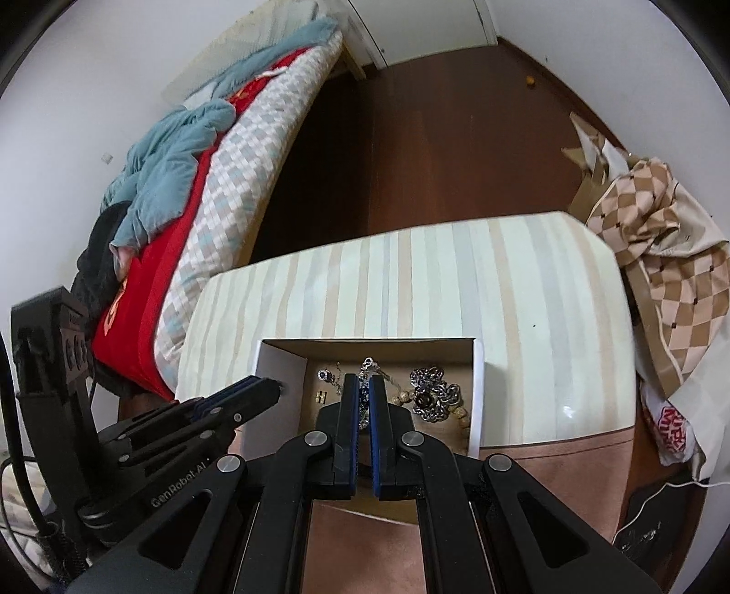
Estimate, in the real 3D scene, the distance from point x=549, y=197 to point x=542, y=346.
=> 75.4 centimeters
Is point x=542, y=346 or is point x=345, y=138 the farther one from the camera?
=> point x=345, y=138
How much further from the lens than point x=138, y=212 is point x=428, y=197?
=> 31.7 centimeters
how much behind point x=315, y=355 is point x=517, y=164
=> 51.0 centimeters
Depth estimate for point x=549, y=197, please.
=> 68.0 centimeters
